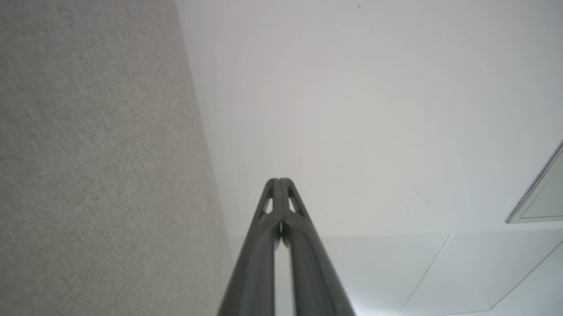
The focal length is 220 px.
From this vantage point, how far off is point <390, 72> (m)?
0.478
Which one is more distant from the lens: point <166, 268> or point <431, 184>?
point <431, 184>
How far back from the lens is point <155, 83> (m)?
0.242
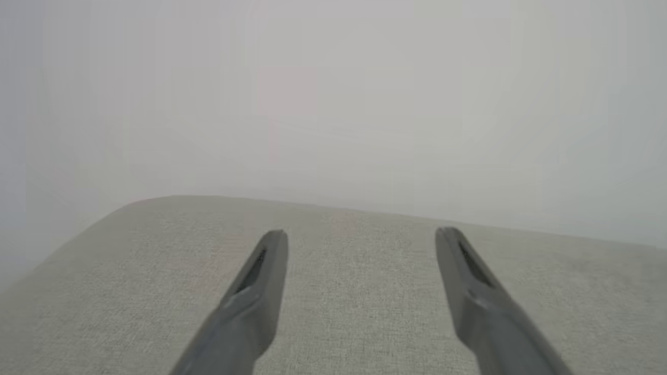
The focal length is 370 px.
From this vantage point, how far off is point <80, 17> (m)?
0.550
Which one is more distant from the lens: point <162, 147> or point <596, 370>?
point <162, 147>
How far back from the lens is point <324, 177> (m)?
0.642
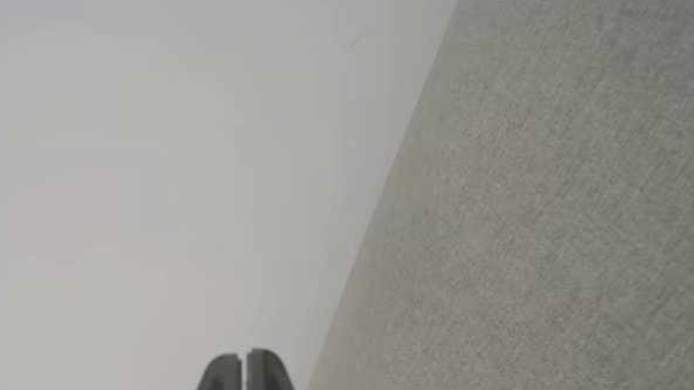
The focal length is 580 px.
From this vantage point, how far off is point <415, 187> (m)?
0.359
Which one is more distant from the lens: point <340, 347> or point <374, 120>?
point <374, 120>
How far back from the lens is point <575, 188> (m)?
0.226
